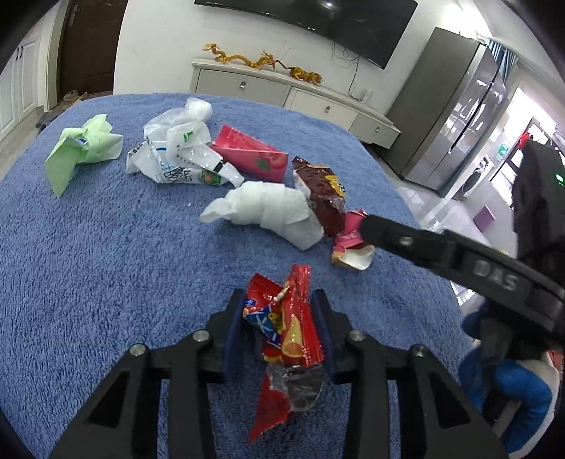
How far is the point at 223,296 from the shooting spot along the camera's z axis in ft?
0.41

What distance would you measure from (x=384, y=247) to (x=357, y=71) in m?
1.95

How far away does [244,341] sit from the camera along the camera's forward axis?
0.11m

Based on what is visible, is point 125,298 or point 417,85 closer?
point 125,298

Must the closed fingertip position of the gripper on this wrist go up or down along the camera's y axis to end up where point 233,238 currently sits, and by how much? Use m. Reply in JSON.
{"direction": "up", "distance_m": 0.034}

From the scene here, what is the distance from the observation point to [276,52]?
1.08 metres

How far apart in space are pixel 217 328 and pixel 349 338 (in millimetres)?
54

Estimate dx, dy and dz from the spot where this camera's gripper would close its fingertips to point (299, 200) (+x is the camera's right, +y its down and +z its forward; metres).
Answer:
(0.015, -0.061, 0.023)

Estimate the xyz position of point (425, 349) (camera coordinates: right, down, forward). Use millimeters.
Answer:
(59, 45, 64)

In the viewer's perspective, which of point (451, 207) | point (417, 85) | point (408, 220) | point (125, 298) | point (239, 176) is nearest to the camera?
point (125, 298)

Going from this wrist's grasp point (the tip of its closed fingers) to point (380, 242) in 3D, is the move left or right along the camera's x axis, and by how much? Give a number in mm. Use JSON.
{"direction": "right", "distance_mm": 63}

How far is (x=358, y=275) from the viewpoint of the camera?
0.17m

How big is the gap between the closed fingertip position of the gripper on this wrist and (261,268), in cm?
2.4

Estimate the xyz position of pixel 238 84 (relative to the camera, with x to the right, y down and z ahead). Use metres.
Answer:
(-0.241, -0.915, 1.043)

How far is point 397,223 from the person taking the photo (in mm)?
117

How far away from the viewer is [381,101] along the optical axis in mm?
1628

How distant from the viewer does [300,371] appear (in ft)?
0.29

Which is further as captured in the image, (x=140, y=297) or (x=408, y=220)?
(x=408, y=220)

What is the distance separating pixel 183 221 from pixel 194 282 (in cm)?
5.0

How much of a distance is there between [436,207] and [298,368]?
2.40 meters

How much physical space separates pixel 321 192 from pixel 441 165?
2.35 meters

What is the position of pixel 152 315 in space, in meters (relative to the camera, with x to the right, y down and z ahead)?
(-0.072, 0.044, 0.103)

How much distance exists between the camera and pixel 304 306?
0.346 ft

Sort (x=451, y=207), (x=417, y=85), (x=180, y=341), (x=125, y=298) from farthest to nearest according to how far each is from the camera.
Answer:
(x=451, y=207)
(x=417, y=85)
(x=125, y=298)
(x=180, y=341)

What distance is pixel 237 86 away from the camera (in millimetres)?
1047

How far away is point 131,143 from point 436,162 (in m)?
2.33

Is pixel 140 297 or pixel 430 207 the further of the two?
pixel 430 207
